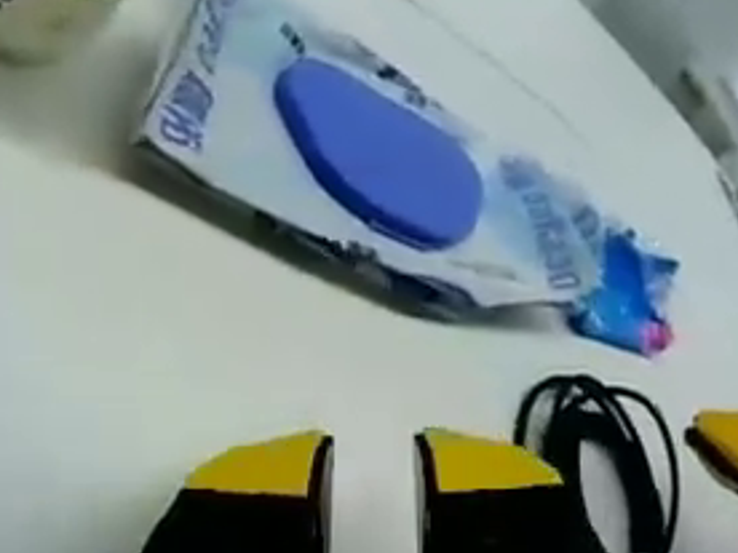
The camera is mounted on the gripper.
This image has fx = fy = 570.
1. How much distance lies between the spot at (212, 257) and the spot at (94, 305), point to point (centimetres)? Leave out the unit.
4
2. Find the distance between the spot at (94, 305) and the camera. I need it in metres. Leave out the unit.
0.13
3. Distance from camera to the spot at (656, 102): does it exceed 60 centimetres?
Yes
